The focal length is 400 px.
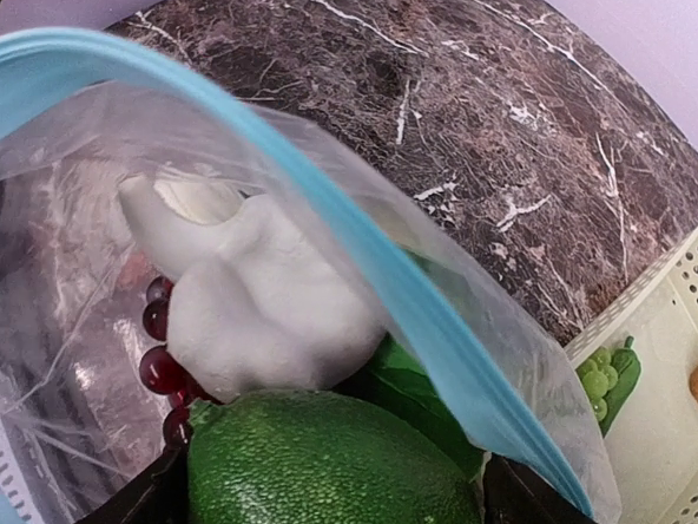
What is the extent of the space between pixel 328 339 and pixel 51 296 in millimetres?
276

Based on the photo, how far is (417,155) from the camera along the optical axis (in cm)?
33.3

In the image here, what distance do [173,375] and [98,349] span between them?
165 millimetres

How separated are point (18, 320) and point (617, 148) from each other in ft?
1.973

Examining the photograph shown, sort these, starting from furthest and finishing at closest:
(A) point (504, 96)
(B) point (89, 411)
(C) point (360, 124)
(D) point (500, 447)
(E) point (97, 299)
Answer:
(A) point (504, 96)
(C) point (360, 124)
(E) point (97, 299)
(B) point (89, 411)
(D) point (500, 447)

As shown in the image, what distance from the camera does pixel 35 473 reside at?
0.212 meters

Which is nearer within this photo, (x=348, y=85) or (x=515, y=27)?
(x=348, y=85)

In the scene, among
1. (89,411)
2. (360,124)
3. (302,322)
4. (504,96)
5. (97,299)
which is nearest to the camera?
(302,322)

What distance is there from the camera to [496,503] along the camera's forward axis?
0.086 metres

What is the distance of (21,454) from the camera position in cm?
21.5

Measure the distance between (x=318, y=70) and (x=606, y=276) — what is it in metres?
0.328

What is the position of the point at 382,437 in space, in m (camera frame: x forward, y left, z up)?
(0.084, -0.008, -0.039)

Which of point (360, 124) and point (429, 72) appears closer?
point (360, 124)

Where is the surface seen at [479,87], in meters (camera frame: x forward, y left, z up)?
(0.372, -0.133, 0.177)

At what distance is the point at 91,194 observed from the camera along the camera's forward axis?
0.970 ft

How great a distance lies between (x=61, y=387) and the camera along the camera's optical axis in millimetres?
241

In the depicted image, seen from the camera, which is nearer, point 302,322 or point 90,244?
point 302,322

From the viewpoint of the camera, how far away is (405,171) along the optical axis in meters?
0.326

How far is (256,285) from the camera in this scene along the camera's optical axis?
0.124 m

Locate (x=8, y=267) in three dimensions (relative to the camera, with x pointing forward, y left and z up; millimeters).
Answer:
(271, 302, -3)

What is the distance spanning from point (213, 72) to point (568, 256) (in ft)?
1.224

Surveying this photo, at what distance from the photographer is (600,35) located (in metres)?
0.445

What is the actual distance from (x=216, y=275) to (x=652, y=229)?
0.406 m
